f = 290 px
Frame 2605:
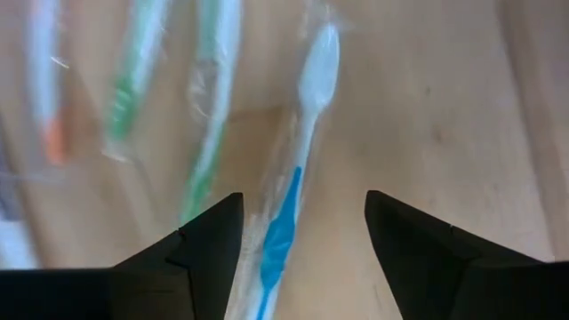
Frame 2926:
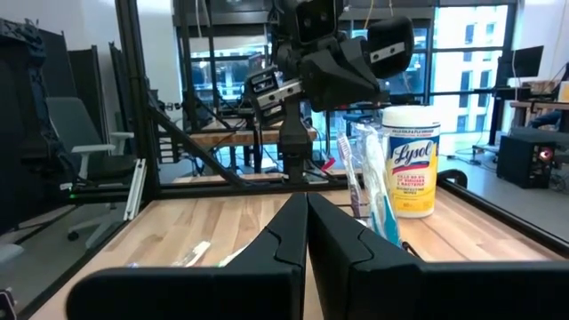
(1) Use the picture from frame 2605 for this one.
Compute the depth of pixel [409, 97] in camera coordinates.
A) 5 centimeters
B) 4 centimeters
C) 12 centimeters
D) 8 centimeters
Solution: C
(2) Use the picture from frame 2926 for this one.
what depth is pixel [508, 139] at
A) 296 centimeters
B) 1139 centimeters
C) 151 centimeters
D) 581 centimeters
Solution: A
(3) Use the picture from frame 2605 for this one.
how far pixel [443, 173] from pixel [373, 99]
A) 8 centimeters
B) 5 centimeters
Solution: B
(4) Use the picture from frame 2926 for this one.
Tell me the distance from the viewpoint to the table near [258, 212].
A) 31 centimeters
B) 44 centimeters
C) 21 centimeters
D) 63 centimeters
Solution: D
